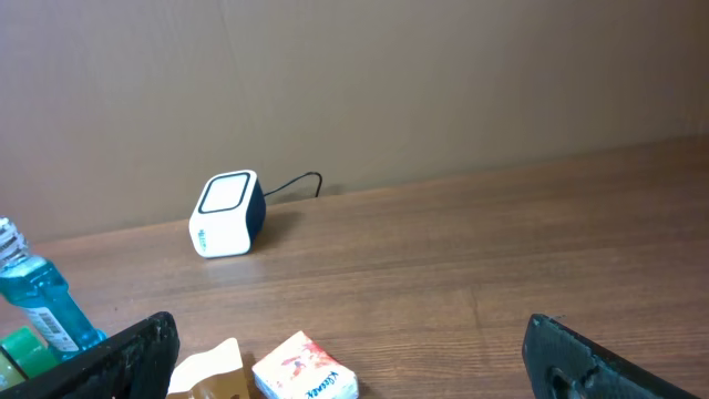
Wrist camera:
[request] If the arm drove the camera straight at either of the green-lidded jar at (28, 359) or the white barcode scanner at the same speed, which would leave more time to stop before impact? Answer in JSON.
[reply] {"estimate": "the white barcode scanner"}
[request] If the photo were cut along a vertical line running between the white barcode scanner and the green-lidded jar, which piece would hold the green-lidded jar, the left or right one? Answer in JSON.
[reply] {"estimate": "left"}
[request] If the blue liquid bottle at (33, 283) tows the white barcode scanner behind it, which way is the pair heading in the image, left or right? Answer in JSON.
[reply] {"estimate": "left"}
[request] In the camera image, which side of the green-lidded jar, left or right, is the one nearer the gripper? Answer in JSON.
[reply] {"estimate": "right"}
[request] If you rotated this photo by 180 degrees, would the green-lidded jar be the lower of the two, compared with the white barcode scanner? Answer in JSON.
[reply] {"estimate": "no"}
[request] If depth is the z coordinate along the optical axis, pointing away from the lens, is the depth of the white barcode scanner higher than that of the green-lidded jar? Answer in JSON.
[reply] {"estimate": "yes"}
